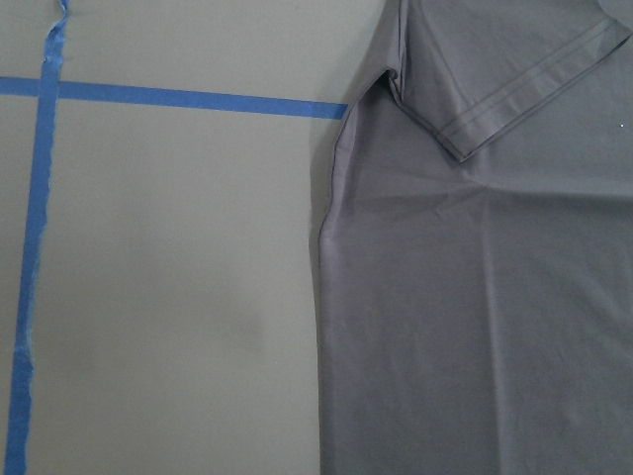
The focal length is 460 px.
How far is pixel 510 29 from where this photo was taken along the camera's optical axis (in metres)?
0.310

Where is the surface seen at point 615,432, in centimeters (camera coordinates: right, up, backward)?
(18.2, -11.7, -27.8)

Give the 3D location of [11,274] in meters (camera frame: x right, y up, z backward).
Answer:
(-0.153, -0.017, -0.230)

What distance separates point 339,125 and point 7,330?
206 millimetres

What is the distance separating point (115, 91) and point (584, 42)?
0.311 metres

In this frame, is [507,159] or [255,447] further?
[507,159]

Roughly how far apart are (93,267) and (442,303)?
0.194 m

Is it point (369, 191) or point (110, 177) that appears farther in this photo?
point (369, 191)

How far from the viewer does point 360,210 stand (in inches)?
10.60

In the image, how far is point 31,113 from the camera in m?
0.244

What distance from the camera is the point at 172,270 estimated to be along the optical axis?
0.245 m

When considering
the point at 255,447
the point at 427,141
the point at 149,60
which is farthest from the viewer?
the point at 427,141

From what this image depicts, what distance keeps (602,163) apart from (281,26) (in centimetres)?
22.9

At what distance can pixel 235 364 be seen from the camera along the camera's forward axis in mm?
244

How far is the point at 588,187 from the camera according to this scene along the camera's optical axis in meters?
0.302

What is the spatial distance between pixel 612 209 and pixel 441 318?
14.3 centimetres

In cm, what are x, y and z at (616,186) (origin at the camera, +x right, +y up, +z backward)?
(20.0, 3.6, -30.6)

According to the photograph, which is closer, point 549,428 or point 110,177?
point 110,177

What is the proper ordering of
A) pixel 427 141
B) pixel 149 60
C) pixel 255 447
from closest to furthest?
1. pixel 255 447
2. pixel 149 60
3. pixel 427 141

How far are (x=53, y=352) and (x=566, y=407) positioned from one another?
0.287 m

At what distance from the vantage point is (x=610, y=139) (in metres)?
0.311

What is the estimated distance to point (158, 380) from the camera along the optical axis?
9.27 inches

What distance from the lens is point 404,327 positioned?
26.5 cm
